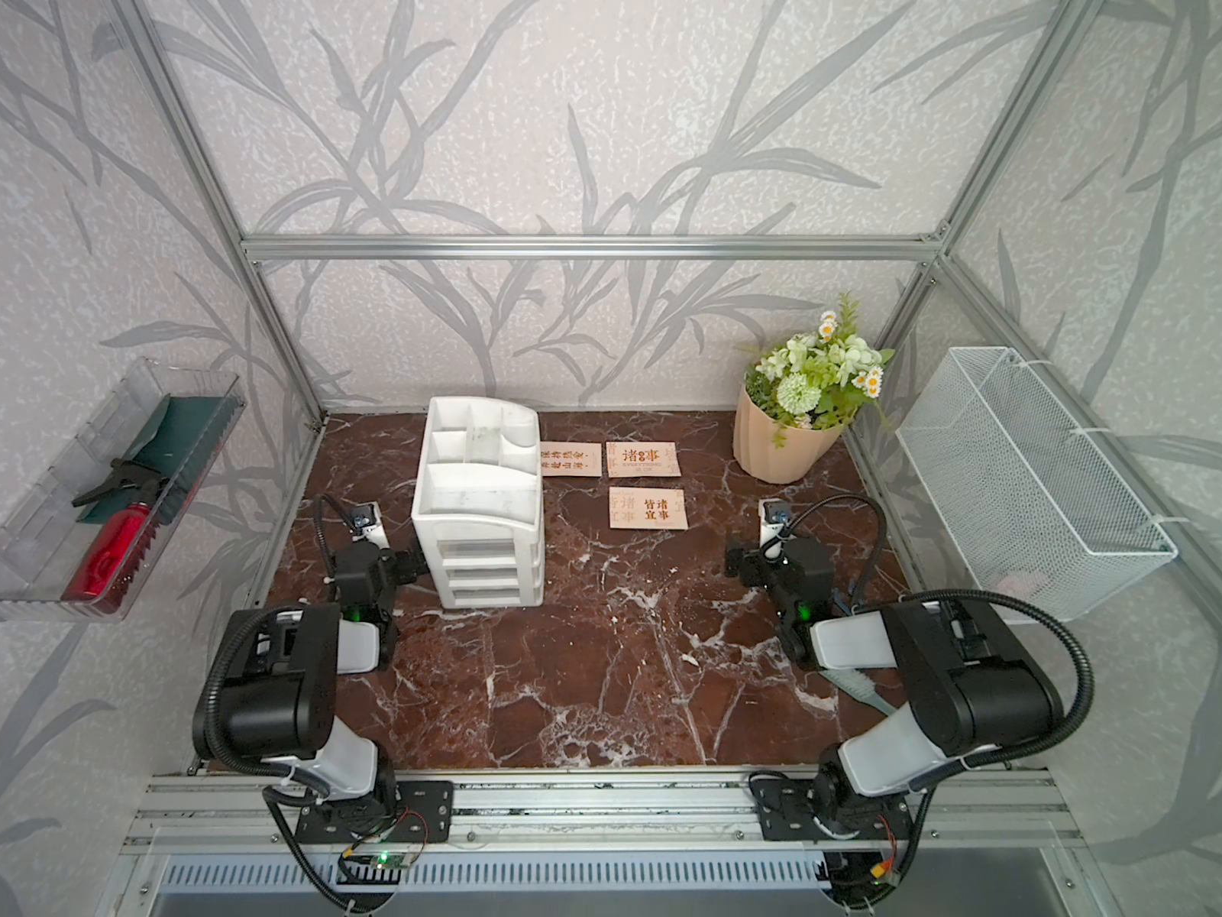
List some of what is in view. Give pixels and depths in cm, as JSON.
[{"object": "aluminium front rail", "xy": [678, 812], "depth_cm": 76.3}, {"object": "red brush", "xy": [112, 565], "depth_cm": 59.1}, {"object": "beige flower pot", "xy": [758, 455], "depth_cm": 103.9}, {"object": "black clamp tool", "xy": [150, 482], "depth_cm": 66.7}, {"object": "green cloth", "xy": [177, 442], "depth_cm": 75.2}, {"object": "white green artificial flowers", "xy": [819, 379], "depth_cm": 84.2}]
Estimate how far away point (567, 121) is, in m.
0.836
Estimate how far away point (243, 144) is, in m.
0.849
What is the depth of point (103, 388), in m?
0.704
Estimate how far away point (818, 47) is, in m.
0.765
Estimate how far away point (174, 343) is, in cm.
83.3
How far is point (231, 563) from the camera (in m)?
0.978
